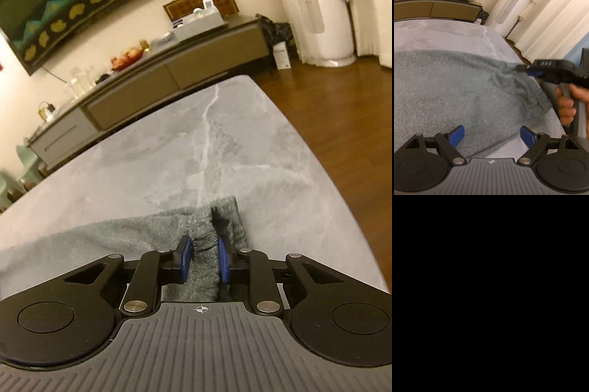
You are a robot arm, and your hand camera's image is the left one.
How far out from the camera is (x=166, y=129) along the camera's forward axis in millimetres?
353

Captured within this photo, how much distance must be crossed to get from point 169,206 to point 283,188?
120 millimetres

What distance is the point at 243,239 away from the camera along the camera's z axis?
16.9 cm

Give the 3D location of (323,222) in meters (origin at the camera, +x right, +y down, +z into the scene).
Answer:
(0.099, 0.021, 0.154)

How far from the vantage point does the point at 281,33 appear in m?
1.107

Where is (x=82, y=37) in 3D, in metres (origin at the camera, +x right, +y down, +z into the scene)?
(-0.822, -1.116, 1.156)

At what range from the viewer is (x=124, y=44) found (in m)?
1.260

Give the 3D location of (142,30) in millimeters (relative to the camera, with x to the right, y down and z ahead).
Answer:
(-377, -1136, 1206)

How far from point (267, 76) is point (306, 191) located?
1359 mm

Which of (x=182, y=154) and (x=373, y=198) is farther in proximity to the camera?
(x=373, y=198)

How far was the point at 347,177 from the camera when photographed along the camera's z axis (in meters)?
0.646

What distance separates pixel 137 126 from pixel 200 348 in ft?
1.410

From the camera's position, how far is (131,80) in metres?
1.125

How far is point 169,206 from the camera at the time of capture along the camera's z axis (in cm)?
24.2

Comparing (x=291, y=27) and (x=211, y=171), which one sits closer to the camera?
(x=211, y=171)

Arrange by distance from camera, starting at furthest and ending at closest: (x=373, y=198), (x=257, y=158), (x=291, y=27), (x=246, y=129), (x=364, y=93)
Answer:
(x=291, y=27), (x=364, y=93), (x=373, y=198), (x=246, y=129), (x=257, y=158)

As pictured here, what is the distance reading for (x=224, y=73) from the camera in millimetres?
1141

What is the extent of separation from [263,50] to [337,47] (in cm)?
49.9

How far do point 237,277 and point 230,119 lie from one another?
9.75 inches

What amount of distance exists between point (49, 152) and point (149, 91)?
0.918 metres

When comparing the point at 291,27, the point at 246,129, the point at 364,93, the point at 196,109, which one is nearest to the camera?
the point at 246,129

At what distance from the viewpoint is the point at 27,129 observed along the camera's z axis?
156.6 cm

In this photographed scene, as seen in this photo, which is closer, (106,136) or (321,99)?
(321,99)
